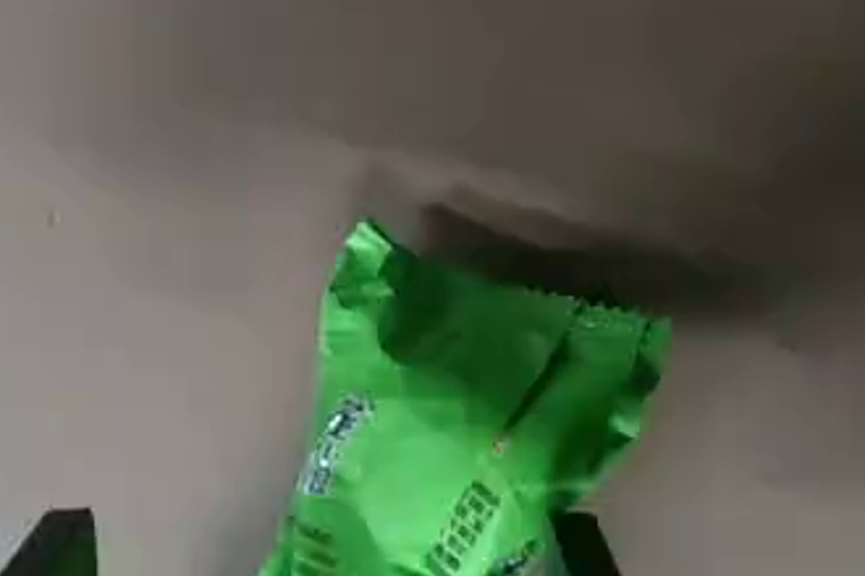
The straight-line distance between the gripper tips and the bag at (444, 517) is 1.9 centimetres.
